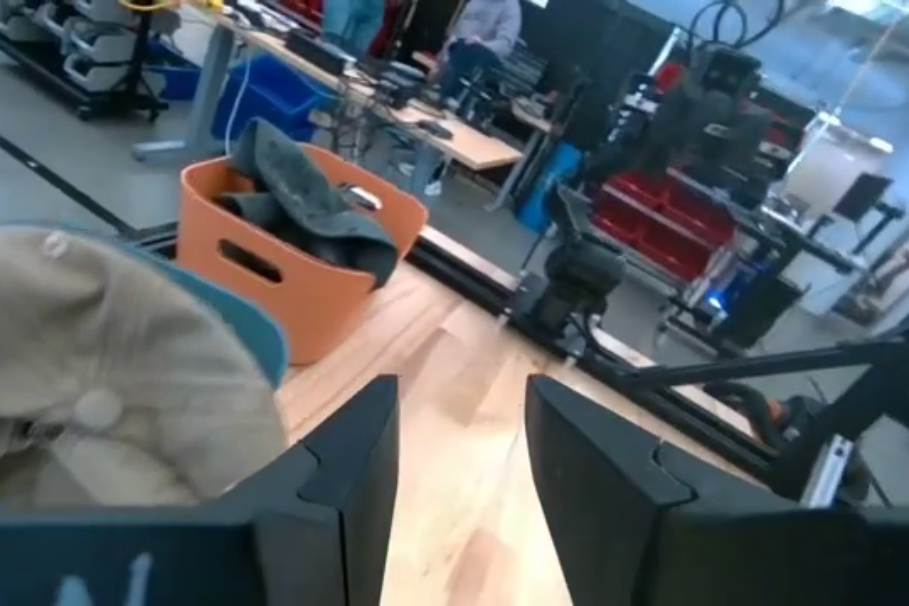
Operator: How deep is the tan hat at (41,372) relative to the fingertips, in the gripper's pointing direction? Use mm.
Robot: 83 mm
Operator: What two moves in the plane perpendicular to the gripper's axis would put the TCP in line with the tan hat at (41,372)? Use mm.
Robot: left by 149 mm, down by 35 mm
